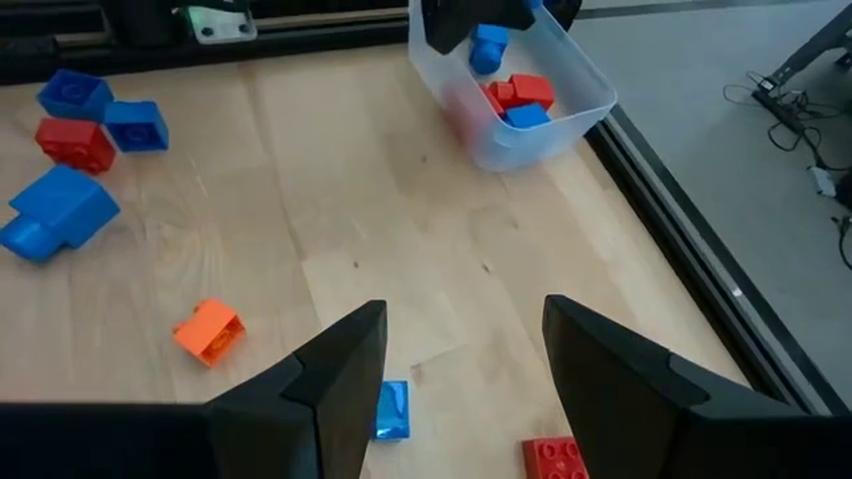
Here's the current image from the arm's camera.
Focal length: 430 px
The orange block at (207, 330) left of the gripper? Yes or no? Yes
Quick check: fingertips to the orange block at (207, 330), along the approach axis, how far? 119 millimeters
